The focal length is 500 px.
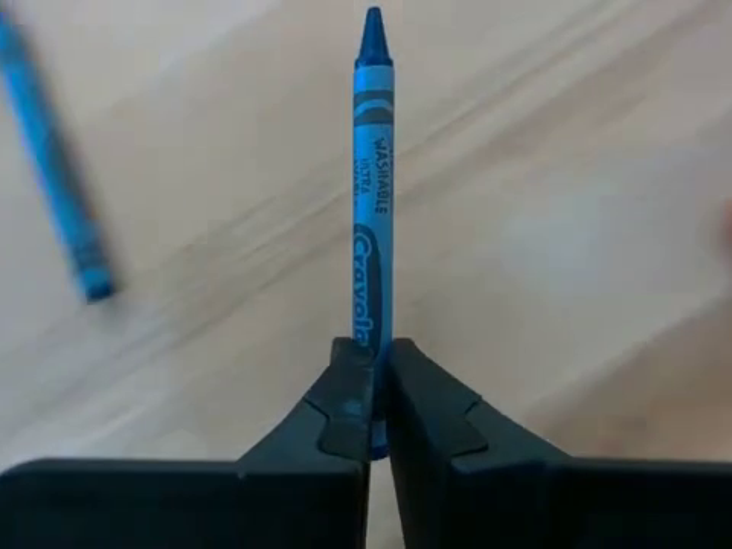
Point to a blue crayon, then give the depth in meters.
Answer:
(371, 215), 0.099 meters

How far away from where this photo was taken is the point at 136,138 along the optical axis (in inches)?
5.34

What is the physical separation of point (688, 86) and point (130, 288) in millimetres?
165

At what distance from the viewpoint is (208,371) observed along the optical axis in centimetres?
13.7

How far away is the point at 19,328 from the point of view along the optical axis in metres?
0.135

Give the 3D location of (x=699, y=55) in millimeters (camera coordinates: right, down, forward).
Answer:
(91, -60, 141)

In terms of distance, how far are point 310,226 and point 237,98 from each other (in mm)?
42

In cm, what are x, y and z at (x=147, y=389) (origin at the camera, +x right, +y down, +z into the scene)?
(-6.3, 3.3, 13.6)

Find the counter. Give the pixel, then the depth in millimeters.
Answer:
(558, 200), 140 millimeters

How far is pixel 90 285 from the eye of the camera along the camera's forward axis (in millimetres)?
131

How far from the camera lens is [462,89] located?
0.455 ft

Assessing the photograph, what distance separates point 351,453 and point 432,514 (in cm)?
1.7

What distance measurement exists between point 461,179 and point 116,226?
0.321 feet

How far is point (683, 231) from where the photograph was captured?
0.141 metres

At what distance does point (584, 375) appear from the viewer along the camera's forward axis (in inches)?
5.53

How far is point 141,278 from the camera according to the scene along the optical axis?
13.6 centimetres
